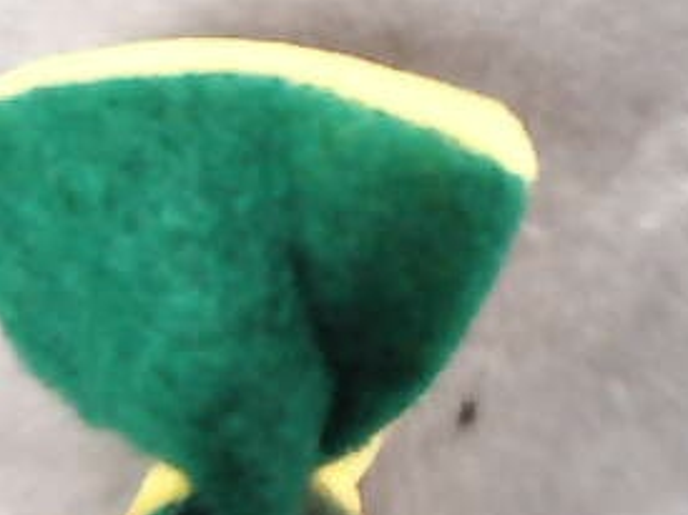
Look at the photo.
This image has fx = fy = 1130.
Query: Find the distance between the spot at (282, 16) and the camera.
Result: 6 inches.
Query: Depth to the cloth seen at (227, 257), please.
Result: 5 inches.
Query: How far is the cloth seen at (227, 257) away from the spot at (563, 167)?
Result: 2 inches.
